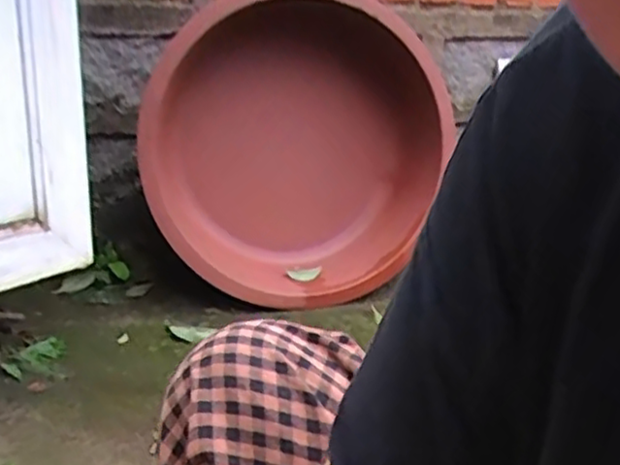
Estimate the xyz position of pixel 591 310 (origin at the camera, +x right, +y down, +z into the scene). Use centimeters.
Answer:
(8.9, 2.5, 22.8)

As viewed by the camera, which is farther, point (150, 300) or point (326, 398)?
point (150, 300)

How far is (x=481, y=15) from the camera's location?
1934 mm

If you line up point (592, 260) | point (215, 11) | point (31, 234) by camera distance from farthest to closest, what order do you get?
point (215, 11) → point (31, 234) → point (592, 260)

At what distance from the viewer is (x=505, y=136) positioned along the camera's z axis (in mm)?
264

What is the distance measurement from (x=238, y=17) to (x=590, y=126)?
1.508m

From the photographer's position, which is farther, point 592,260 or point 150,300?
point 150,300

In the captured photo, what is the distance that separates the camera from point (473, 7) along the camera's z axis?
6.313 ft

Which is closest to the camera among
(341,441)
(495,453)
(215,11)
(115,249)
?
(495,453)

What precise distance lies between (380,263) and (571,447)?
1.594 meters

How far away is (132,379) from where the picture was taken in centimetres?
145.8

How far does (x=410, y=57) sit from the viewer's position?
185.3cm

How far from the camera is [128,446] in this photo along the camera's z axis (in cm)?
118.0

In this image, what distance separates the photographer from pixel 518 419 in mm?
257

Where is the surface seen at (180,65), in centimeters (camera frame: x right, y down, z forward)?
(-26.6, -34.5, 151.9)

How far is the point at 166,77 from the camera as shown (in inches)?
59.36

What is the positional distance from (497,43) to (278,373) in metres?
1.774

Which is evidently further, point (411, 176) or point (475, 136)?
point (411, 176)

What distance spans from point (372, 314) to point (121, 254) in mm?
630

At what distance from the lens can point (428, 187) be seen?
1.883 metres

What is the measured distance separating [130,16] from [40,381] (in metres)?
0.759

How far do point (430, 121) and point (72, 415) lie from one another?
1103mm

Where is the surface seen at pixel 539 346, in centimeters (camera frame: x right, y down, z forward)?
(7.9, 3.9, 24.6)
